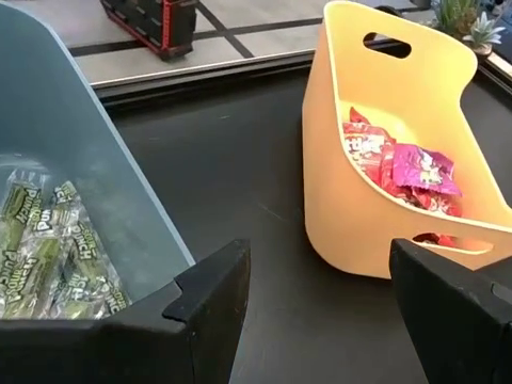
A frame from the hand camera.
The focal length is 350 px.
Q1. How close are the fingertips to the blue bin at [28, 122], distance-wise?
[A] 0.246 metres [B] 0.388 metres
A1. A

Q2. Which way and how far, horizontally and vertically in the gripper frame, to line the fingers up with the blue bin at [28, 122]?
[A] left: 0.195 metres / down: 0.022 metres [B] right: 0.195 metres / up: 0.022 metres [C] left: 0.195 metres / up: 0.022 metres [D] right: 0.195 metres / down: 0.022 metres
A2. C

